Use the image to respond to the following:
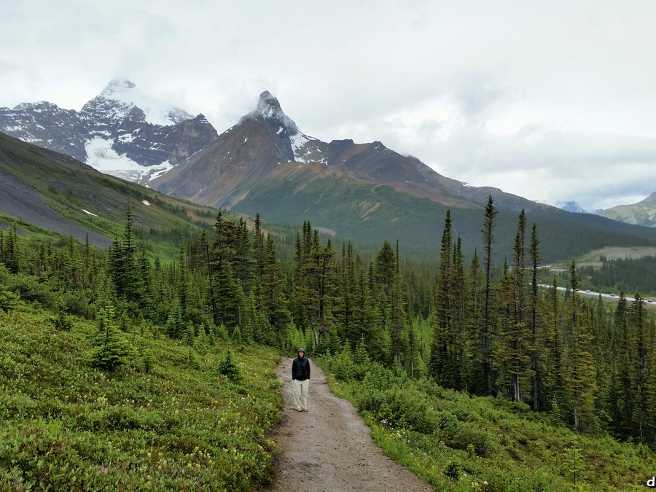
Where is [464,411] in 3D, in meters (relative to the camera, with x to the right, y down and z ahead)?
(10.46, 12.69, 29.68)

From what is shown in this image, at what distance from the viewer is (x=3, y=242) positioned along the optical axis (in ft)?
212

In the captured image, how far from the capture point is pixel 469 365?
50.0 m

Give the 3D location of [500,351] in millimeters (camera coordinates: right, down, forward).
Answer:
(19850, 12216, 44580)

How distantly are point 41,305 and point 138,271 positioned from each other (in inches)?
563

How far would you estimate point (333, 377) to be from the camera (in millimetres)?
32326

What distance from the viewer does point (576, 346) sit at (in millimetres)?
46759

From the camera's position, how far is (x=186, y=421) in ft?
41.6

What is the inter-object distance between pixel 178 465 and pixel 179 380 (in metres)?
9.19

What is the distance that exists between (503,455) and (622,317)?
70559 mm

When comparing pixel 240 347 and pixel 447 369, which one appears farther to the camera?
pixel 447 369

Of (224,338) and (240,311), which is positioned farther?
(240,311)

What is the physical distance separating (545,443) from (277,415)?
75.7 ft

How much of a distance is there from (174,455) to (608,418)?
60563 mm

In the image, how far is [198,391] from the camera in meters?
17.4

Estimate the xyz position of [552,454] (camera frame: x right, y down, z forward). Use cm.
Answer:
(1586, 1472, 2723)

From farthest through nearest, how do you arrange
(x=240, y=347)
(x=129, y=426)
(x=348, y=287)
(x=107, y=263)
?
(x=348, y=287) → (x=107, y=263) → (x=240, y=347) → (x=129, y=426)

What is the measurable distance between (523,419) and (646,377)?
34.1 meters

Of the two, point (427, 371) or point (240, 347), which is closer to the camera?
point (240, 347)

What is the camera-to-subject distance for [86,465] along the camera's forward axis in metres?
7.85

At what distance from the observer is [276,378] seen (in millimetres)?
27734

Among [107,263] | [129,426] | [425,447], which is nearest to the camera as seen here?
[129,426]

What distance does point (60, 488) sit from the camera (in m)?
6.90
